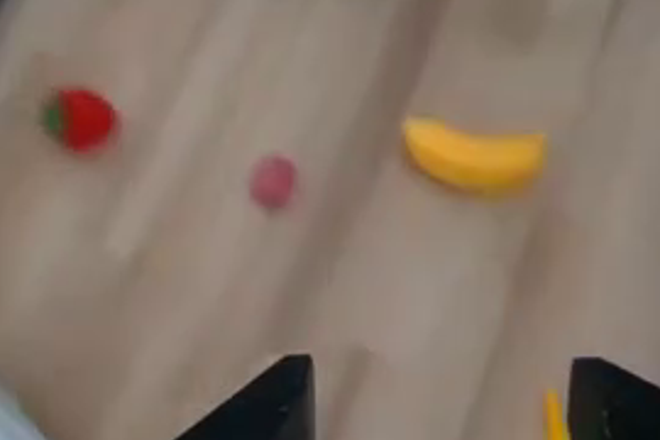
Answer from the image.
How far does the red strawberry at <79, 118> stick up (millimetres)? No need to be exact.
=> 35 mm
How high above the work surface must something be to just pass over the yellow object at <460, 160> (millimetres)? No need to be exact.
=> 28 mm
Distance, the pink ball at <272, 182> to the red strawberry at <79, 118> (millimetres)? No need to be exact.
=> 122 mm
